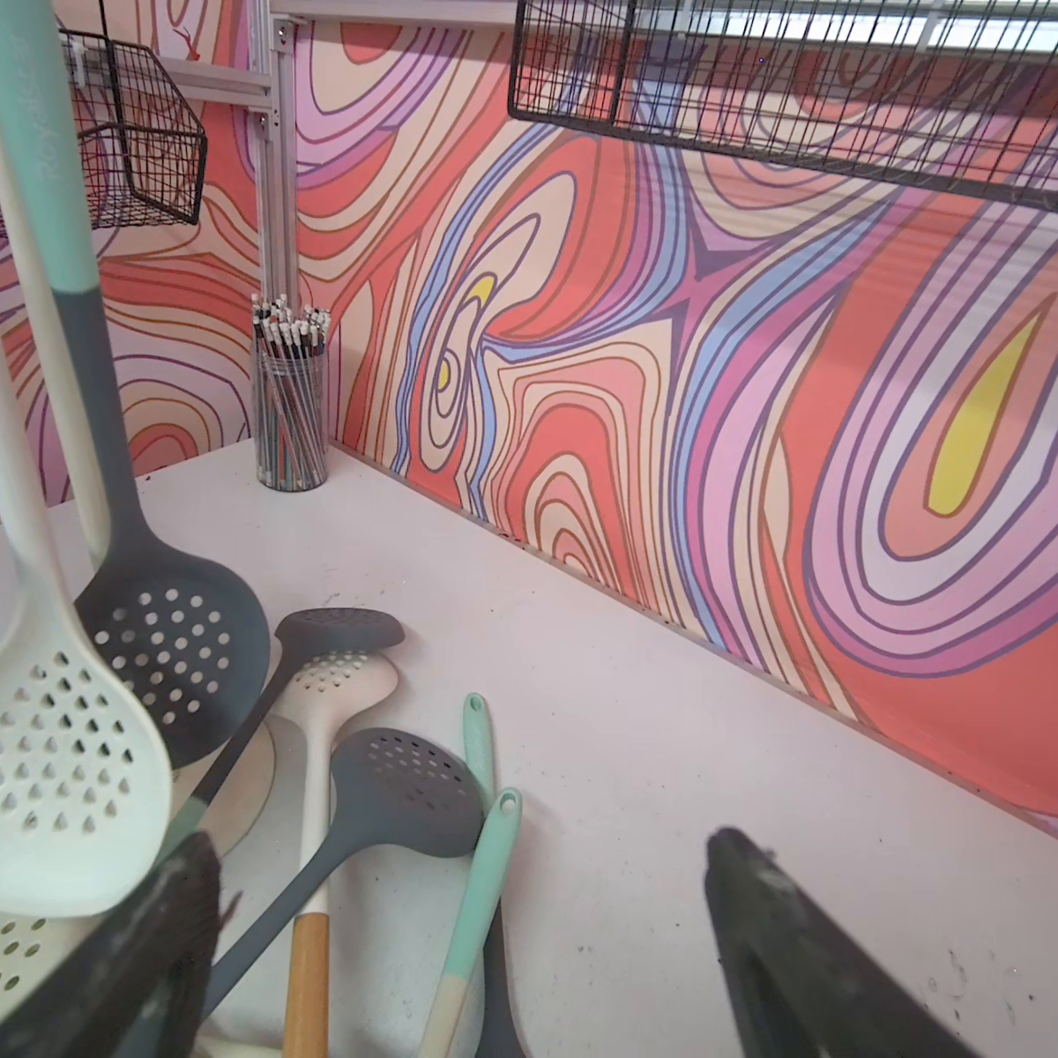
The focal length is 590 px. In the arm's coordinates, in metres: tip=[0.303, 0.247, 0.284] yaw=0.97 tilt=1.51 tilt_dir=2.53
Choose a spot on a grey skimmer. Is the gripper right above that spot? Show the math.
Grey skimmer: at (172, 642)
Where the gripper would land: below the image
Error right in the image ≈ -0.133 m
Error up in the image ≈ 0.183 m
Image right, in the arm's axes = (cos(yaw), sin(yaw)) = (cos(0.97), sin(0.97)) = (0.565, 0.825)
Image up, in the arm's axes = (-sin(yaw), cos(yaw)) = (-0.825, 0.565)
Move = error right × image right + error up × image up = -0.133 × (0.565, 0.825) + 0.183 × (-0.825, 0.565) = (-0.226, -0.006) m
New position = tip + move = (0.303, 0.247) + (-0.226, -0.006) = (0.077, 0.241) m
Distance to move = √((-0.226)² + (-0.006)²) = 0.226 m
Lined up (within 0.02 m)? 0.226 ≥ 0.02, so no
